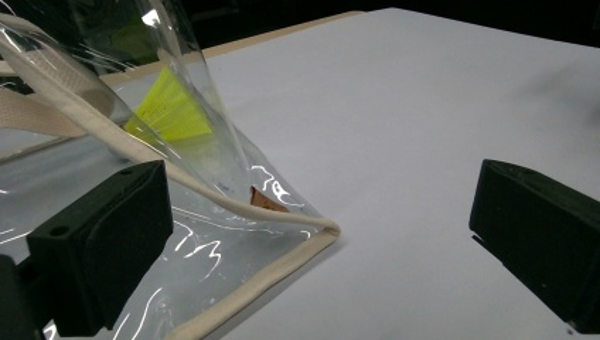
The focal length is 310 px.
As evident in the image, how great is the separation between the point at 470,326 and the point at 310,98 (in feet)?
0.830

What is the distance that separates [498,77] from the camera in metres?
0.377

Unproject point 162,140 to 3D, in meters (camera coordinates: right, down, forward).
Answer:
(-0.118, -0.025, 0.263)

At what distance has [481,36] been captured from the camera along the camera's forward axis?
492mm

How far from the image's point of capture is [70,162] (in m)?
0.248

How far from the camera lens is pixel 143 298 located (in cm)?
16.2

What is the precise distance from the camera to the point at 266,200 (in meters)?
0.178

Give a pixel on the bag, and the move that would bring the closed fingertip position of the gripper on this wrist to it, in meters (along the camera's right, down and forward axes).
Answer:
[214, 234], offset (-0.064, 0.039, 0.084)

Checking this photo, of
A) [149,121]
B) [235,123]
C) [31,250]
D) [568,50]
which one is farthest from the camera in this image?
[568,50]

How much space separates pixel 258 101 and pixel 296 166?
4.60 inches

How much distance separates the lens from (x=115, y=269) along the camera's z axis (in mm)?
66

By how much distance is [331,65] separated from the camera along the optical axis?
0.404 metres

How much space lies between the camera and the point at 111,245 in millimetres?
65

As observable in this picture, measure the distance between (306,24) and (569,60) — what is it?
43.7cm

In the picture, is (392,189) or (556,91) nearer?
(392,189)

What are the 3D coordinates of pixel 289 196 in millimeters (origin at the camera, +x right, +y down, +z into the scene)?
(-8, 19, 224)

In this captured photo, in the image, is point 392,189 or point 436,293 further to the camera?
point 392,189

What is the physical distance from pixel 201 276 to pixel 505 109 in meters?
0.329
